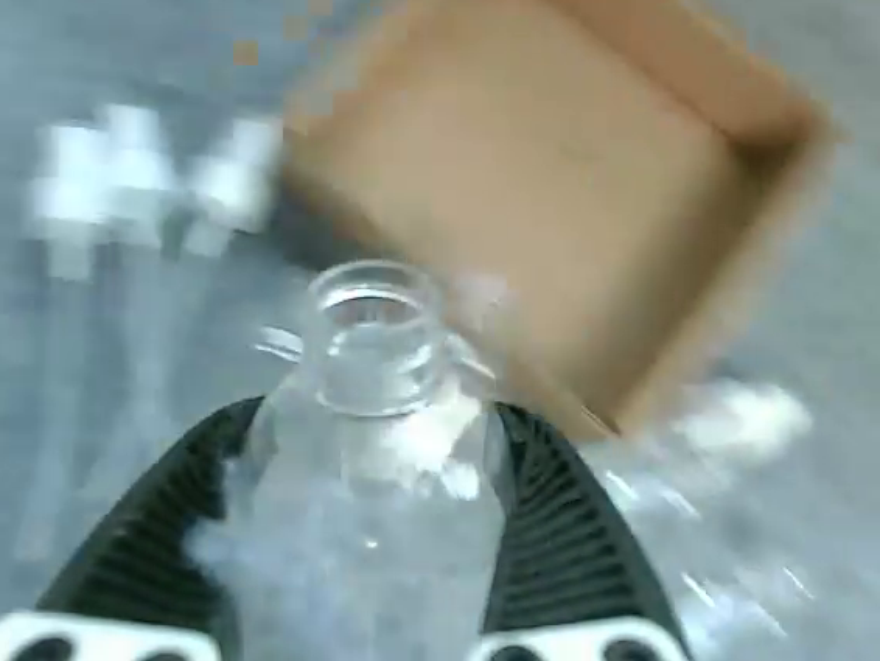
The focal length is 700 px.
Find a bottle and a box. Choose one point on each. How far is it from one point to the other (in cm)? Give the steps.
Bottle: pixel (373, 464), depth ≈ 10.0 cm
Box: pixel (540, 125), depth ≈ 28.7 cm
Gap in the image plane ≈ 11.1 cm
Depth gap = 28.7 - 10.0 = 18.7 cm
Distance = √(gap in the image plane² + depth gap²) = √(11.1² + 18.7²) = 21.7 cm
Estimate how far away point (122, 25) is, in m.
0.275
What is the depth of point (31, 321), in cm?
24.2
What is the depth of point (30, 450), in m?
0.231
